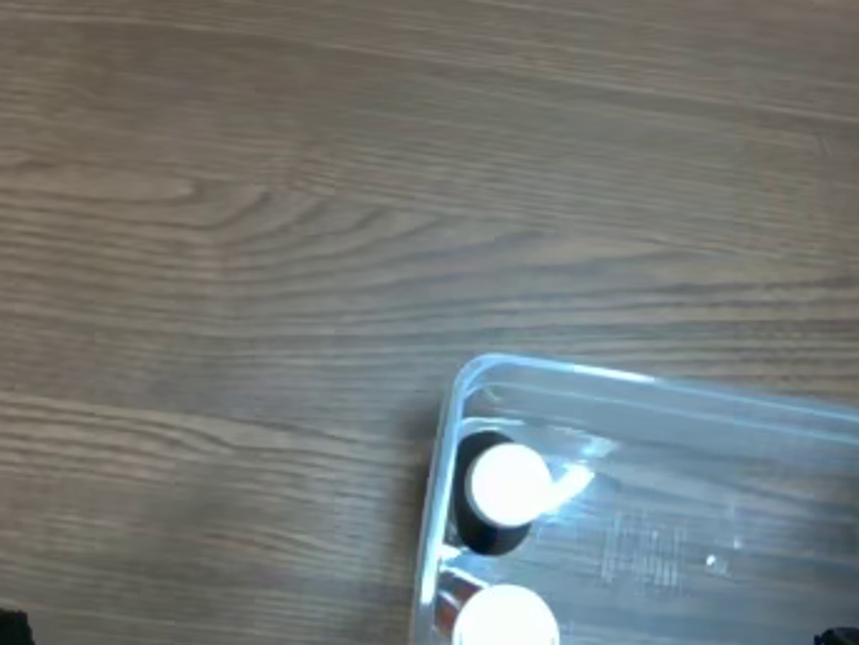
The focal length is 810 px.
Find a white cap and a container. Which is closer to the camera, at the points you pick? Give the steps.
White cap: pixel (505, 628), depth ≈ 25.7 cm
Container: pixel (760, 518), depth ≈ 41.9 cm
Depths: 25.7 < 41.9
Closer to the camera: white cap
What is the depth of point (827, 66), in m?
0.480
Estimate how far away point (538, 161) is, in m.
0.448
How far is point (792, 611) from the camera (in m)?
0.411
